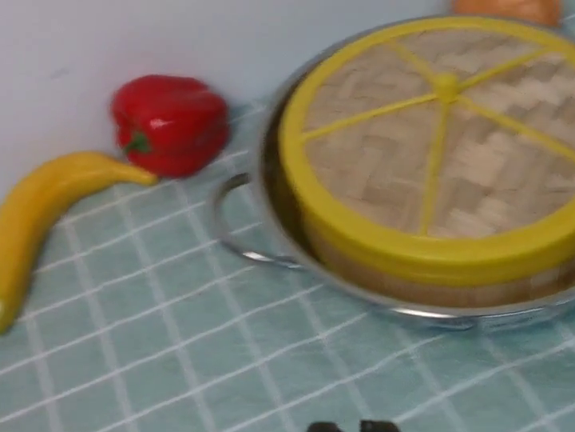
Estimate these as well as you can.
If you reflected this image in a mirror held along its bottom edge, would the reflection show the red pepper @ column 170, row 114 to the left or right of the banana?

right

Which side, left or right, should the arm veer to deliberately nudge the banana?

left

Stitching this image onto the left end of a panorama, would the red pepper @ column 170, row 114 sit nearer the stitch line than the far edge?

no

